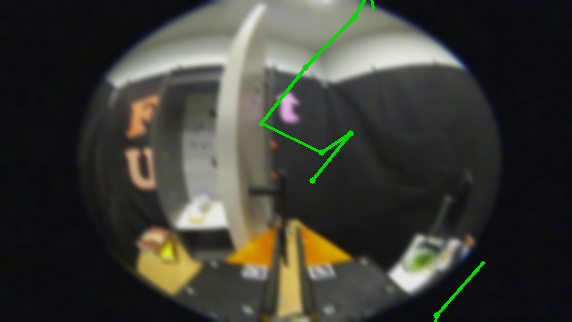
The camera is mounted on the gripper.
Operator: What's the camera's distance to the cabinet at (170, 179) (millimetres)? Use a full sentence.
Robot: The cabinet at (170, 179) lies at roughly 376 mm from the camera.
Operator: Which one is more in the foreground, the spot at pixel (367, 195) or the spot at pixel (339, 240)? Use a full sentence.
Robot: The nearer to the camera, of the spot at pixel (367, 195) and the spot at pixel (339, 240), is the spot at pixel (367, 195).
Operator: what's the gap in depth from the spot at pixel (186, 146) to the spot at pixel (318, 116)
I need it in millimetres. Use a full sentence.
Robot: Measured from the camera, the spot at pixel (318, 116) sits behind the spot at pixel (186, 146) by 536 mm.
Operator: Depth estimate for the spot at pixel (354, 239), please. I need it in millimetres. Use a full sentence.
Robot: Looking through the camera, the spot at pixel (354, 239) is about 989 mm away.
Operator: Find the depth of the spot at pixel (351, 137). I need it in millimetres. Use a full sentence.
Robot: The camera sees the spot at pixel (351, 137) at a depth of 996 mm.
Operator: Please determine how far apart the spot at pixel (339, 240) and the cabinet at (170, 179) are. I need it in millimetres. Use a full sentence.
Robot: Between the spot at pixel (339, 240) and the cabinet at (170, 179), the distance is 1343 mm.
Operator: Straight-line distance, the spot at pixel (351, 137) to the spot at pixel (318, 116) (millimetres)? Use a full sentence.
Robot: The direct distance between the spot at pixel (351, 137) and the spot at pixel (318, 116) works out to 323 mm.
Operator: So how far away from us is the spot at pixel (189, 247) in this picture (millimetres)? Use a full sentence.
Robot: From where the picture was taken, the spot at pixel (189, 247) is about 365 mm away.
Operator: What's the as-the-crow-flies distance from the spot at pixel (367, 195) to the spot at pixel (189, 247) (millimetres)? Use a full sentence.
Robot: The direct distance between the spot at pixel (367, 195) and the spot at pixel (189, 247) works out to 1078 mm.
